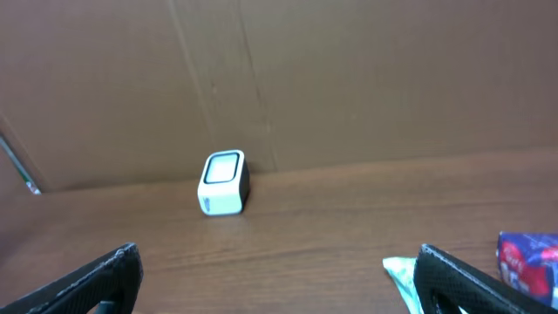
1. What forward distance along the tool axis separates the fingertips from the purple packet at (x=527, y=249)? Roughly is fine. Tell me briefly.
15cm more.
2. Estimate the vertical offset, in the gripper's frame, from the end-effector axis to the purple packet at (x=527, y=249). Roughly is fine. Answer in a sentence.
Go 14cm down.
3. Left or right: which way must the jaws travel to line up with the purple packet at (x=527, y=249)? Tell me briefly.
Right, I think.
